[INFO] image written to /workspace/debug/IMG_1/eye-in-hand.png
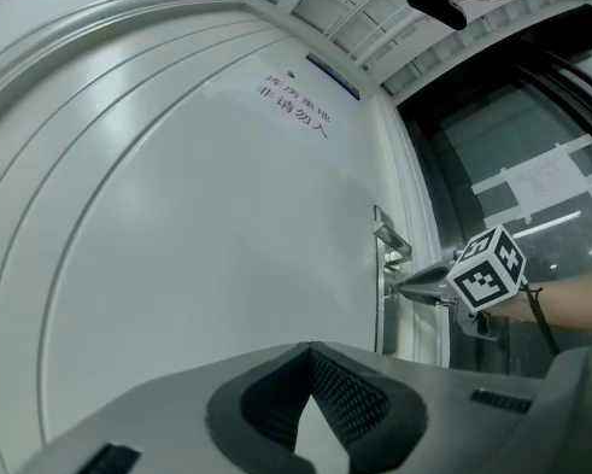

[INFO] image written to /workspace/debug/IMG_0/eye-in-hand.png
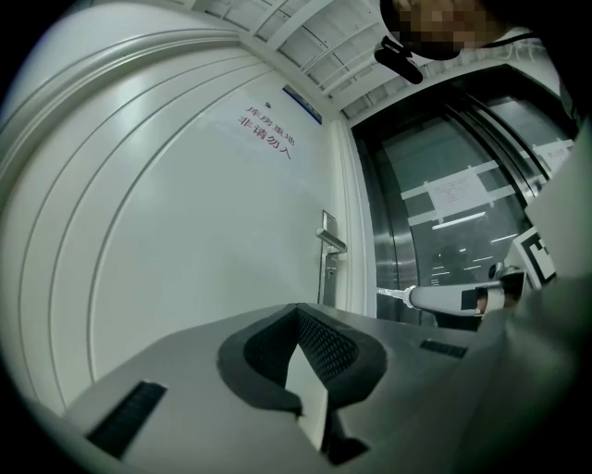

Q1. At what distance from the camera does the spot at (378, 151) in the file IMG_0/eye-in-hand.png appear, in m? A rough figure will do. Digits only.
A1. 0.97

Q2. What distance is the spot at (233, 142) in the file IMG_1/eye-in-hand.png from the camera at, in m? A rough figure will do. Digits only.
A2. 0.26

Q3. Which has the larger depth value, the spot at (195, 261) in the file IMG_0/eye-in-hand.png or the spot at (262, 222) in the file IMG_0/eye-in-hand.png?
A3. spot at (262, 222) in the file IMG_0/eye-in-hand.png

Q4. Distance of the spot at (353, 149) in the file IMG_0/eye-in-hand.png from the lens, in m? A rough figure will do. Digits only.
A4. 0.88

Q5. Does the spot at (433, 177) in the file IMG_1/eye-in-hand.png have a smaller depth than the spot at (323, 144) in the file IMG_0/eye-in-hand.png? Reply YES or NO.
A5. NO

